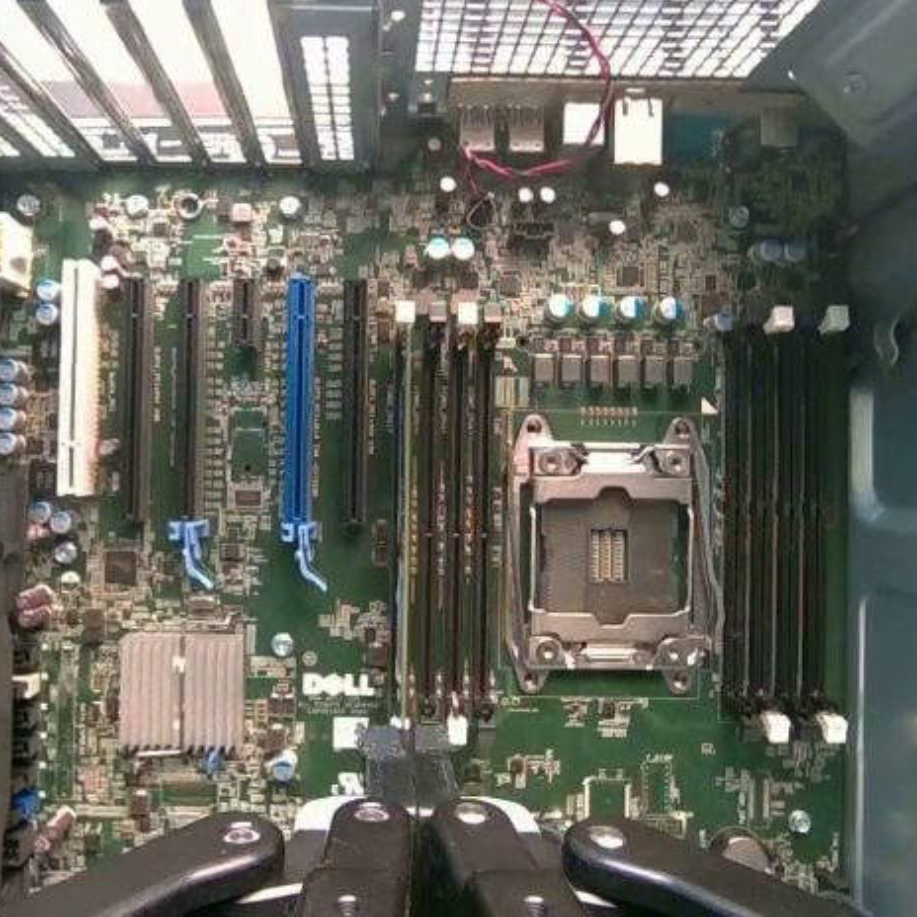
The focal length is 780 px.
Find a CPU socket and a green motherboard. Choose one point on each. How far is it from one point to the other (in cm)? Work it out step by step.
CPU socket: pixel (603, 595), depth ≈ 29.0 cm
Green motherboard: pixel (293, 562), depth ≈ 29.4 cm
Difference across the image ≈ 11.7 cm
Depth difference = 29.4 - 29.0 = 0.4 cm
Straight-line distance = √(difference across the image² + depth difference²) = √(11.7² + 0.4²) = 11.7 cm
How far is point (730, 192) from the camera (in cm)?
29.7
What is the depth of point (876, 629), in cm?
27.8
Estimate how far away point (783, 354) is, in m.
0.290
